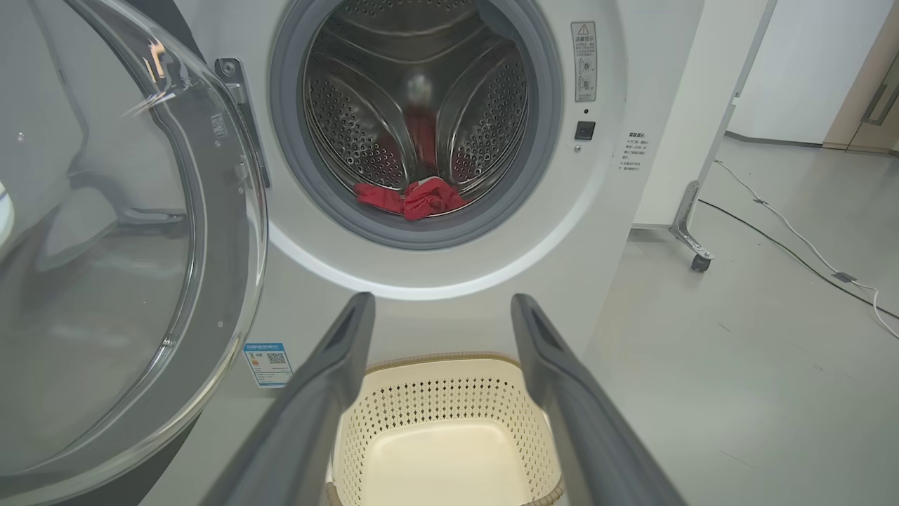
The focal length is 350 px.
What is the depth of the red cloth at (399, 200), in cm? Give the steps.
Physical size ≈ 13.7 cm
Edge pixels: (366, 203), (459, 195)
Size in pixels = sqrt((459 - 366)^2 + (203 - 195)^2) = 93 px
Distance = focal length * physical size / size in pixels = 350 * 13.7 / 93 = 51.6 cm
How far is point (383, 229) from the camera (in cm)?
44.6
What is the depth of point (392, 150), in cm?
74.2
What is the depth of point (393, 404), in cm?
50.3
